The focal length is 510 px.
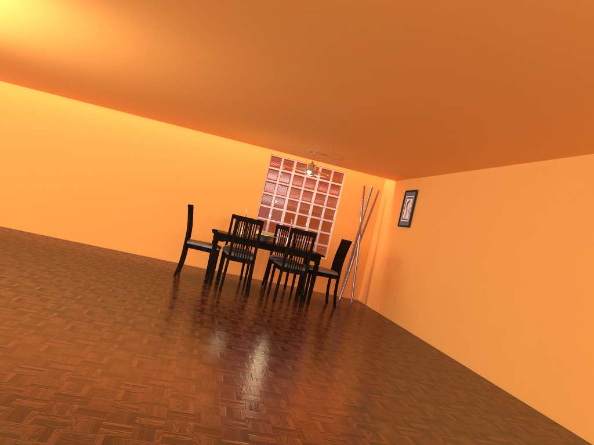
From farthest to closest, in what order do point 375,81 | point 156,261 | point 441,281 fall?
point 156,261 → point 441,281 → point 375,81

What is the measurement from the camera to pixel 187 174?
683cm

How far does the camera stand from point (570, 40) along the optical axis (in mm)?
1908

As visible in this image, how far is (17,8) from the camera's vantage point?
307cm

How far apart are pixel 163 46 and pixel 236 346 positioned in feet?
6.28

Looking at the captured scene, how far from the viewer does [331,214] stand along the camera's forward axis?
7.20m

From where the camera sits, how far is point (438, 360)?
425cm

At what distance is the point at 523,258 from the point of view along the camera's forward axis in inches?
151

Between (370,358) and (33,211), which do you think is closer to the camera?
(370,358)

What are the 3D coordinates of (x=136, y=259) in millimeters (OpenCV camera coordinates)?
(-1960, 448, 6263)

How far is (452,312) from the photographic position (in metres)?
4.67

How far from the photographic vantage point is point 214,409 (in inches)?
84.0

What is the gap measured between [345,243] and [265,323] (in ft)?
7.19

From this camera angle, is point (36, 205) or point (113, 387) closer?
point (113, 387)

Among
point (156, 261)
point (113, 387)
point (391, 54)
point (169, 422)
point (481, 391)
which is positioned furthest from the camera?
point (156, 261)

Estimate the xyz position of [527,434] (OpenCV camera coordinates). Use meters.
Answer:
(1.25, 1.15, 2.78)

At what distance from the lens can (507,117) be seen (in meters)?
3.01

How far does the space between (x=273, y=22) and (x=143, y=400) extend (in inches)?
68.7

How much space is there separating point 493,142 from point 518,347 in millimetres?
1471

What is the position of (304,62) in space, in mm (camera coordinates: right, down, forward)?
(43, -887, 2844)

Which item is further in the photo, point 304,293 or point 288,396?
point 304,293

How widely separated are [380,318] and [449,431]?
346 centimetres

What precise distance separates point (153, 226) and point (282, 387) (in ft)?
15.1
